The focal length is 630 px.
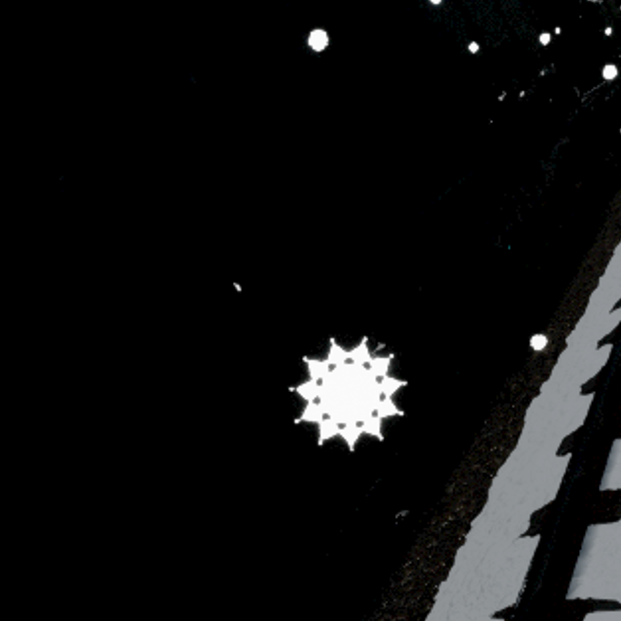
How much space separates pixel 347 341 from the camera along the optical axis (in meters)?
5.01

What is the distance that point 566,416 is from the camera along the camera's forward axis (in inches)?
174

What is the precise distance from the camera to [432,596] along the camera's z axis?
374cm

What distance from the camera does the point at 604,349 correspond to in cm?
502

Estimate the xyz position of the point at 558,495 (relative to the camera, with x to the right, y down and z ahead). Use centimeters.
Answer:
(137, 102, 323)

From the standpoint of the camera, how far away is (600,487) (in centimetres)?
339

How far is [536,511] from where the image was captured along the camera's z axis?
11.8 ft

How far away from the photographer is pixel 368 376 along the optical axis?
3.64 ft

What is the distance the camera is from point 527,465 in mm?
4245

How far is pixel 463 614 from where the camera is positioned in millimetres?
3328
